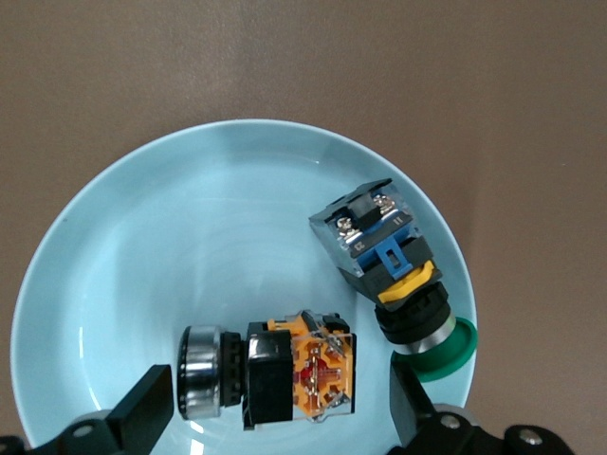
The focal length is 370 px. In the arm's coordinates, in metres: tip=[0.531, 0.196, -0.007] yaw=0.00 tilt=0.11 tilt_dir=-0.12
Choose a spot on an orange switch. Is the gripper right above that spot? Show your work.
Orange switch: pixel (285, 374)
Going straight down, the gripper lands at: (283, 370)
Gap right in the image ≈ 0.000 m
Gap up in the image ≈ 0.011 m
Image right, in the arm's axes = (cos(yaw), sin(yaw)) = (cos(0.00), sin(0.00)) = (1.000, 0.000)
Image up, in the arm's axes = (-sin(yaw), cos(yaw)) = (0.000, 1.000)
Move = gap right × image right + gap up × image up = 0.000 × (1.000, 0.000) + 0.011 × (0.000, 1.000) = (0.000, 0.011) m
Target = tip + move = (0.531, 0.196) + (0.000, 0.011) = (0.531, 0.207) m
Length of the move = √(0.000² + 0.011²) = 0.011 m
Lined up (within 0.02 m)? 0.011 < 0.02, so yes
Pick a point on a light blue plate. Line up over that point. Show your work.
Light blue plate: pixel (142, 246)
Going straight down, the gripper lands at: (283, 370)
Gap right in the image ≈ -0.058 m
Gap up in the image ≈ 0.058 m
Image right, in the arm's axes = (cos(yaw), sin(yaw)) = (cos(0.00), sin(0.00)) = (1.000, 0.000)
Image up, in the arm's axes = (-sin(yaw), cos(yaw)) = (0.000, 1.000)
Move = gap right × image right + gap up × image up = -0.058 × (1.000, 0.000) + 0.058 × (0.000, 1.000) = (-0.058, 0.058) m
Target = tip + move = (0.531, 0.196) + (-0.058, 0.058) = (0.473, 0.254) m
Length of the move = √((-0.058)² + 0.058²) = 0.082 m
Lined up before the move (within 0.02 m)? 0.082 ≥ 0.02, so no
